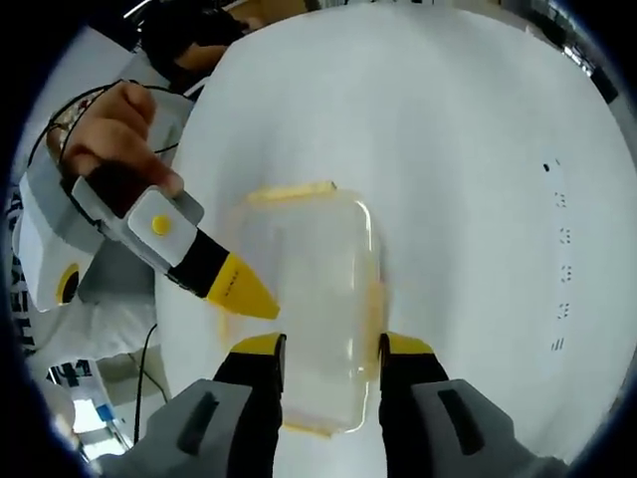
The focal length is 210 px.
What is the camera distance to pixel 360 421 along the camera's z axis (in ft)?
0.51

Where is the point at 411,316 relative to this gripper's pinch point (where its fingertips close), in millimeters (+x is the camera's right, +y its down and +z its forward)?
(64, 10, 42)

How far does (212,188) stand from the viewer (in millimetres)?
255

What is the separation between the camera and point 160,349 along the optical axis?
0.27m

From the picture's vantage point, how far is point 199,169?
0.27m

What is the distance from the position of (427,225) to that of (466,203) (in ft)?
0.15

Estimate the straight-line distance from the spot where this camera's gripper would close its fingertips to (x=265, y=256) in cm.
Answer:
11.9

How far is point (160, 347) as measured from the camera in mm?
265

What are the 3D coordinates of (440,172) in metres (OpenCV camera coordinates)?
(0.110, -0.068, 0.176)

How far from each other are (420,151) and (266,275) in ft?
0.66

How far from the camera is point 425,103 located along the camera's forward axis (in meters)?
0.19

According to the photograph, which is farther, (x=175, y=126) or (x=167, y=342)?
(x=175, y=126)

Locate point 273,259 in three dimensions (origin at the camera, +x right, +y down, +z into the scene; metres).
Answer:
(-0.053, 0.017, 0.205)

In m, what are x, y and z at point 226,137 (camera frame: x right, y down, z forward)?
(-0.151, -0.157, 0.263)

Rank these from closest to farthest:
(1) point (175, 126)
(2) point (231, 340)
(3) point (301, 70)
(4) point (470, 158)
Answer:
(4) point (470, 158)
(2) point (231, 340)
(3) point (301, 70)
(1) point (175, 126)

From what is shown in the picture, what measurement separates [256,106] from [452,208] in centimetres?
29.5

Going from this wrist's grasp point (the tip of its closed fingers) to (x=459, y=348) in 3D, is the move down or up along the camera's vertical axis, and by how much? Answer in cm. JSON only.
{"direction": "down", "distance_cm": 4.4}

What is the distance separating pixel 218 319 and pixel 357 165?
24.2cm

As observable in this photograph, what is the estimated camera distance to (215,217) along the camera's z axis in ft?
0.81

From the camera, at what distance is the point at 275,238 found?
209 mm

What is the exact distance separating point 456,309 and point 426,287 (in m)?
0.04

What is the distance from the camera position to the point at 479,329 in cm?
14.8

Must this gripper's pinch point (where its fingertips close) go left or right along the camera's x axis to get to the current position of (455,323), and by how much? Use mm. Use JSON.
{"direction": "right", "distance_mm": 106}

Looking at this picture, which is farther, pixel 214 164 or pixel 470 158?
pixel 214 164

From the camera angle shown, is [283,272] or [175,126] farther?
[175,126]

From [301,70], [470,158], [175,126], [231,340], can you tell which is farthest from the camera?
[175,126]

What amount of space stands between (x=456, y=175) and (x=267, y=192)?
20.0cm
